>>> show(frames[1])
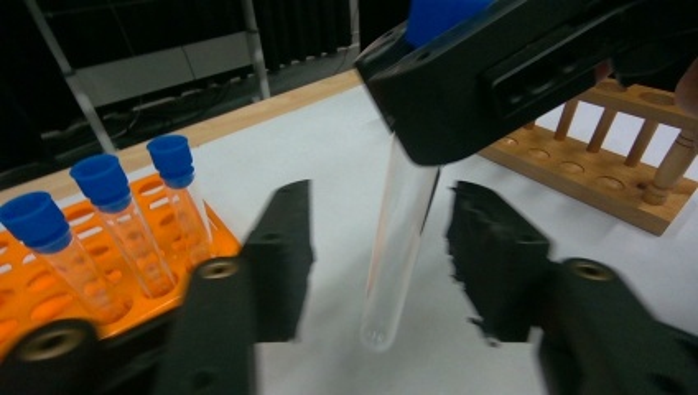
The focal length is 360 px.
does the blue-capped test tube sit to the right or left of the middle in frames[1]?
Left

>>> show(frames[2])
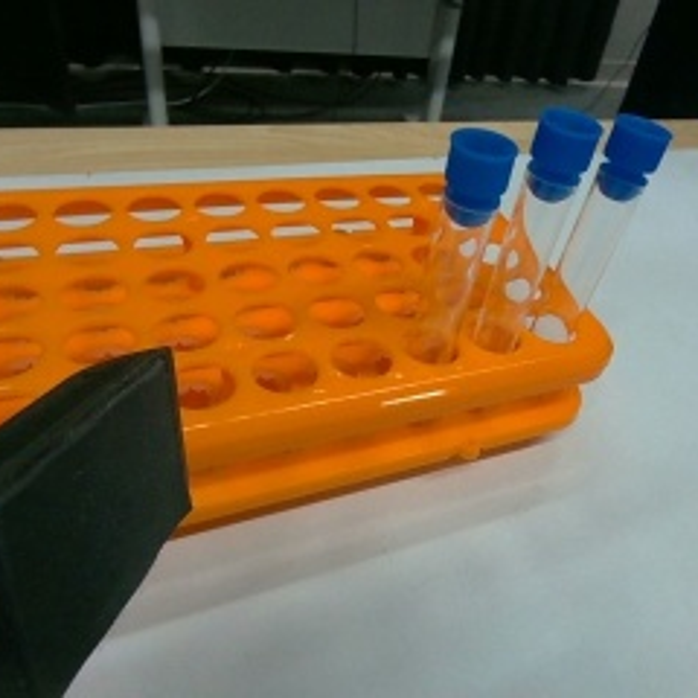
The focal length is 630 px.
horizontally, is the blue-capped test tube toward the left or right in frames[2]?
Right

